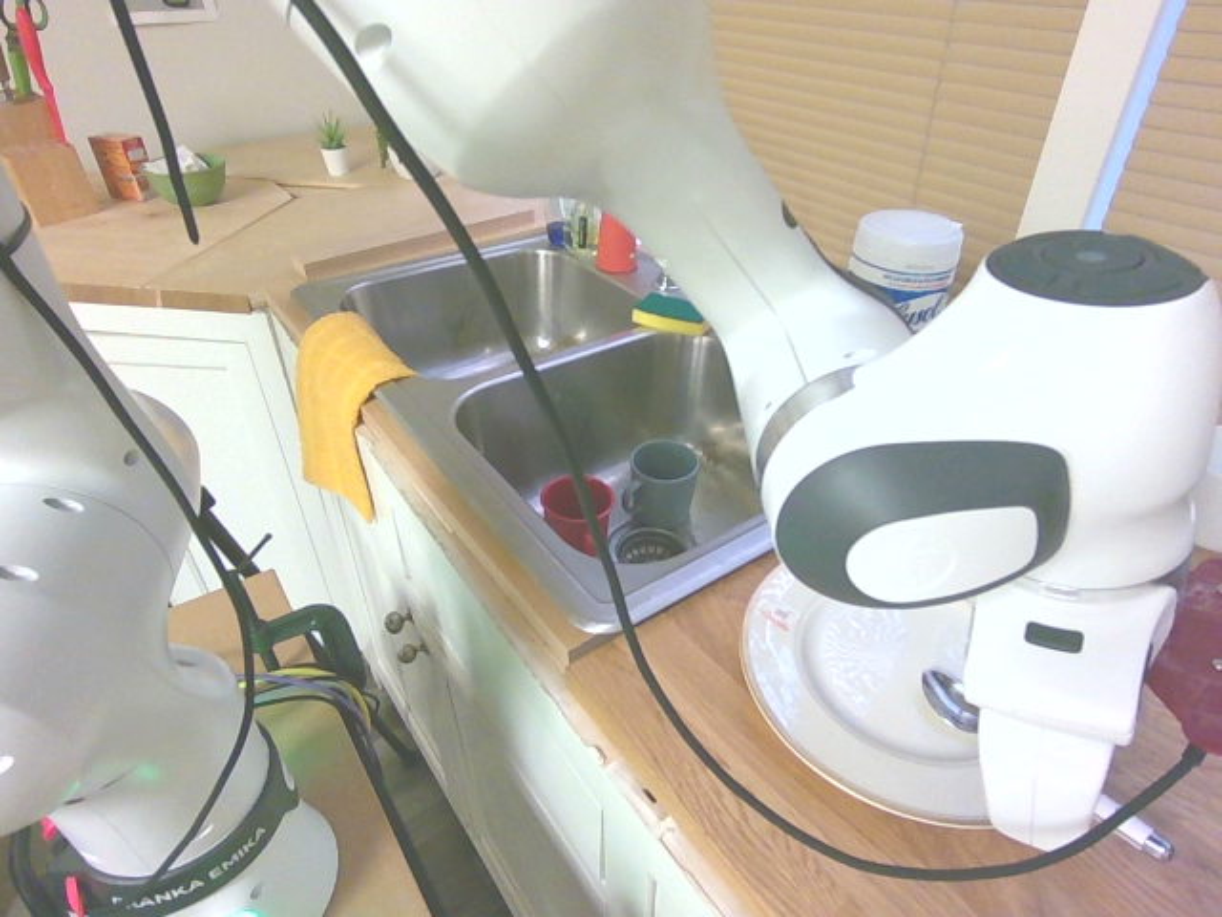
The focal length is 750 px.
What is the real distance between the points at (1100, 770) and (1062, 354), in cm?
17.6
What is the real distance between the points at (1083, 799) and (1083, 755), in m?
0.020
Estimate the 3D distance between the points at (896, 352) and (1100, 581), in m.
0.127
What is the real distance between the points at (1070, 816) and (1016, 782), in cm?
2.3
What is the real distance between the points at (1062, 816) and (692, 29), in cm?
34.2
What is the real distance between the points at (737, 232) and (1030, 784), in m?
0.273
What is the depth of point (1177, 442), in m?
0.266
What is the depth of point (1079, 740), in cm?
31.0
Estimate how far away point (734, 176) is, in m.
0.319
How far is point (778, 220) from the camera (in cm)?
33.9
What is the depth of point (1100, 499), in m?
0.281
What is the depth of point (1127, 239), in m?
0.277
